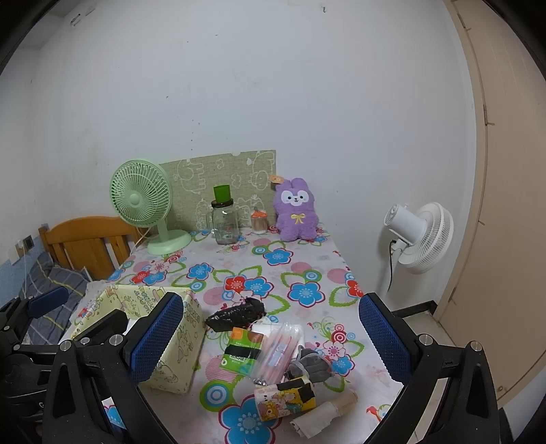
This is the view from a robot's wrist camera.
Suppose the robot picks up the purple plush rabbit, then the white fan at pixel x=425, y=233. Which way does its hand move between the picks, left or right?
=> Right
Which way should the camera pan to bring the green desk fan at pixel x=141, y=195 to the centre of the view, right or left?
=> Left
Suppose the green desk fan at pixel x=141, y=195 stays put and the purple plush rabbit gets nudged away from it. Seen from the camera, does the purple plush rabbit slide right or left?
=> Right
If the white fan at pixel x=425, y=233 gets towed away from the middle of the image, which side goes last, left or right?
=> Left
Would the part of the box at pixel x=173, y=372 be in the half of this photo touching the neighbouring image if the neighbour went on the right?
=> No
